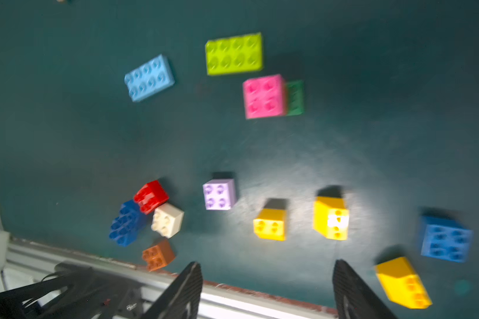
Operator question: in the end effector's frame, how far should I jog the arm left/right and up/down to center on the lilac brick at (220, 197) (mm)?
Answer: left 53 mm, down 57 mm
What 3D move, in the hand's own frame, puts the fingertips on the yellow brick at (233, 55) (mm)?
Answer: left 33 mm, up 90 mm, forward 182 mm
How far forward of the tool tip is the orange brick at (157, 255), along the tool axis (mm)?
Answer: 141 mm
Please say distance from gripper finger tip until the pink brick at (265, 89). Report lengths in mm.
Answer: 138 mm
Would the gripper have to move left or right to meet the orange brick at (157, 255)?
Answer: left
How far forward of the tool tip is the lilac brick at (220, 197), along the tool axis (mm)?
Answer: 137 mm
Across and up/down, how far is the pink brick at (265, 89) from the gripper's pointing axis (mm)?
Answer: right 1 mm, up 64 mm
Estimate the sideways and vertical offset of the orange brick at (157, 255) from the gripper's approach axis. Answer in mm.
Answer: left 157 mm, down 157 mm
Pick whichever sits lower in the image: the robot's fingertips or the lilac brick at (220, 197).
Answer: the robot's fingertips
